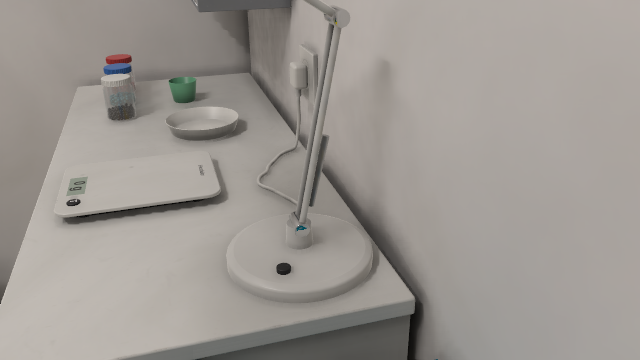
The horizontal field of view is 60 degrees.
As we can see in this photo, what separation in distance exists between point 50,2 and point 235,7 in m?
0.601

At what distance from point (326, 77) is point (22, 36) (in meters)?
1.050

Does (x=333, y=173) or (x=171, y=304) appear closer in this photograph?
(x=171, y=304)

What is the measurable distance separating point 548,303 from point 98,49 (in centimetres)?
126.7

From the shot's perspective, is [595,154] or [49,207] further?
[49,207]

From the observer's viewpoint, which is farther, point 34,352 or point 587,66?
point 34,352

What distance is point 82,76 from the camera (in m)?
1.378

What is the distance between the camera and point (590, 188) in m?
0.336

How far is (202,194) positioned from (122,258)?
0.151 meters

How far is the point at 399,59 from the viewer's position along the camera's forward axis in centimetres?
57.5

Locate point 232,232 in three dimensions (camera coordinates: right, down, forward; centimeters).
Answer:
(-11.2, 6.7, 71.0)

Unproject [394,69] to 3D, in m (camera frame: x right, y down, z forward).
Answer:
(0.079, -0.117, 0.591)

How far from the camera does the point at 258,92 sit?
1.283 m

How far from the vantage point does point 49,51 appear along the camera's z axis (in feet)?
4.375

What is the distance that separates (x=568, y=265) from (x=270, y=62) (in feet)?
3.145

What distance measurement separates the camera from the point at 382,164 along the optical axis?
66.0cm

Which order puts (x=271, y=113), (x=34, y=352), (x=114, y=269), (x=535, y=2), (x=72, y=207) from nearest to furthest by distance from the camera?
(x=535, y=2), (x=34, y=352), (x=114, y=269), (x=72, y=207), (x=271, y=113)

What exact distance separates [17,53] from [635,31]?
136.9cm

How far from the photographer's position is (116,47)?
4.504 feet

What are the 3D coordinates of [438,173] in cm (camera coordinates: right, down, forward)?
(11.2, -0.6, 52.5)

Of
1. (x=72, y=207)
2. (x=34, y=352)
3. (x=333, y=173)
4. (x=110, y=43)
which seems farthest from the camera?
(x=110, y=43)

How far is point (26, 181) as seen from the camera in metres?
1.442

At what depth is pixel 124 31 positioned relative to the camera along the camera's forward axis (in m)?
1.363
